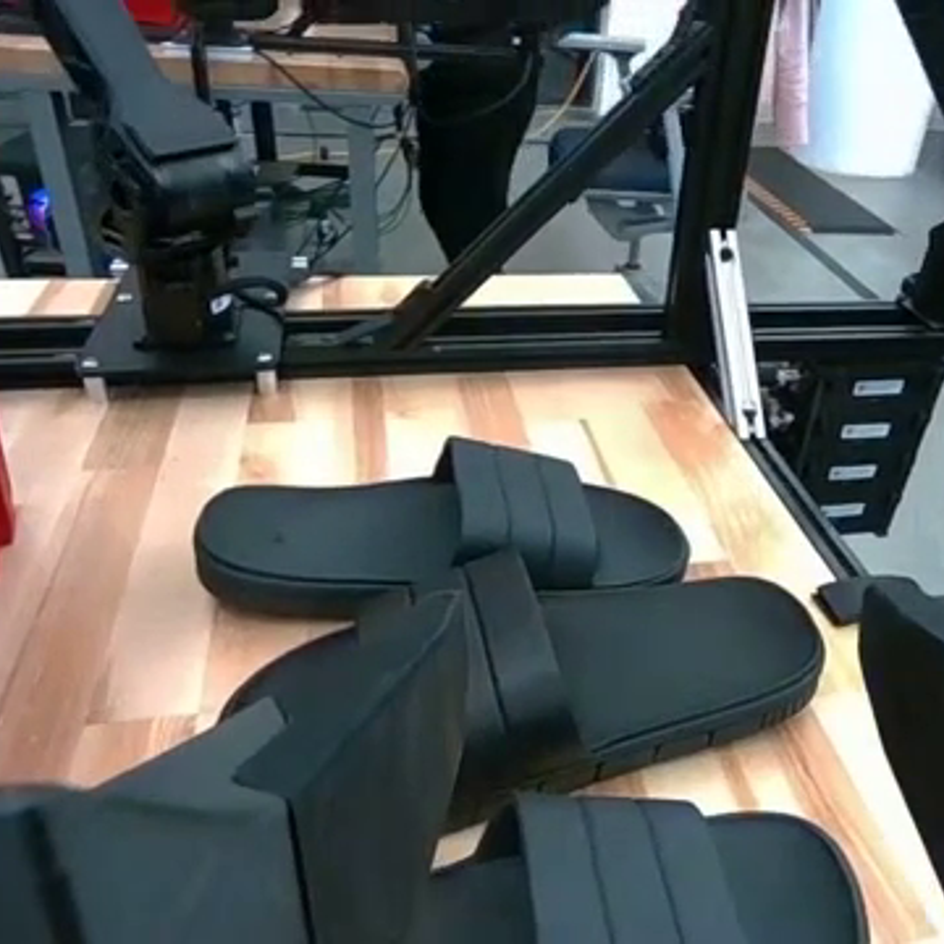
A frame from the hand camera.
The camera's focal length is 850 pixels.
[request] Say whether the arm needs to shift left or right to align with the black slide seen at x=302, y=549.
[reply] left
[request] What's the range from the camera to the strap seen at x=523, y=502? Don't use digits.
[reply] four hundred six millimetres
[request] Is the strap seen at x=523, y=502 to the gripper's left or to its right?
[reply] left
